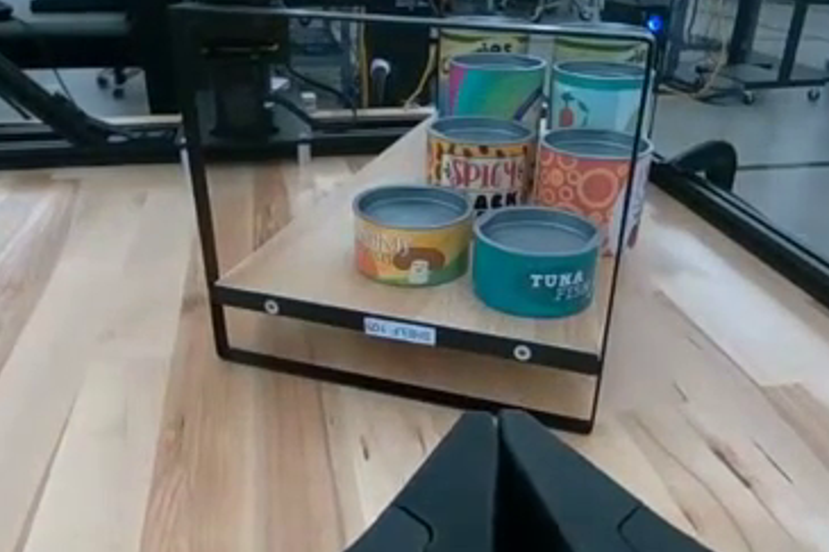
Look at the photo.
(1) Is the blue-topped can at [537, 244] still farther away than 30 inches along the line the tool tip is pointing?
[A] No
[B] Yes
Solution: [A]
(2) how much do we shift the wrist sideways to center the fingers on the blue-topped can at [537, 244]
[A] left 1.9 inches
[B] right 1.9 inches
Solution: [B]
